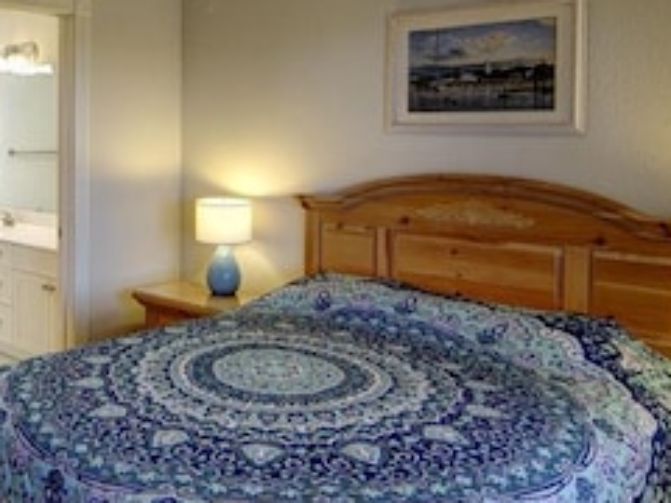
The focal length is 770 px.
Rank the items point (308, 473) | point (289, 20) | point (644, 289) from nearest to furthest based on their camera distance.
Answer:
point (308, 473), point (644, 289), point (289, 20)

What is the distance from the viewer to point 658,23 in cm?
310

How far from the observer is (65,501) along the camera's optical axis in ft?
5.74

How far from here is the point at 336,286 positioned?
342 cm

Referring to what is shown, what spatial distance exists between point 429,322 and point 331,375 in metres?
0.65

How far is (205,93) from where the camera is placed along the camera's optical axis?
4.22 meters

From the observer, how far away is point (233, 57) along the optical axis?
4.09 meters

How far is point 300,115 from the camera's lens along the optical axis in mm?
3905

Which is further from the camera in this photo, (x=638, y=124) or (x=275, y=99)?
(x=275, y=99)

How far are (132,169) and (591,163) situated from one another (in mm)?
2153

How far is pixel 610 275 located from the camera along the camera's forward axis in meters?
3.22

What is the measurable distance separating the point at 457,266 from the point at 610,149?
2.38ft

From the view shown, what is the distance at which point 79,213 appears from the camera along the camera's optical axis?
373 centimetres

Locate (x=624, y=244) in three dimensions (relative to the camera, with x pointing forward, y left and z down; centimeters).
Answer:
(319, -99, -5)

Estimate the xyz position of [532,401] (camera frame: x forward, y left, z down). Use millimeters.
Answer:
(2482, -515, 408)

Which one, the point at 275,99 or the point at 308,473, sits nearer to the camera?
the point at 308,473

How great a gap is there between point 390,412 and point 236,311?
1.17 m

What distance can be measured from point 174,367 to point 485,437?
94cm

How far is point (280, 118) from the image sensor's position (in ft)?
13.0

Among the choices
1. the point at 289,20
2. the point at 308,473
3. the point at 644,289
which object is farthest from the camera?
the point at 289,20

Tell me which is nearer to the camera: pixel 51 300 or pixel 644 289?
pixel 644 289

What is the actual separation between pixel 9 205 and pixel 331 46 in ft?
9.11

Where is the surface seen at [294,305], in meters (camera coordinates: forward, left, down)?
(3.35, 0.20, 0.22)
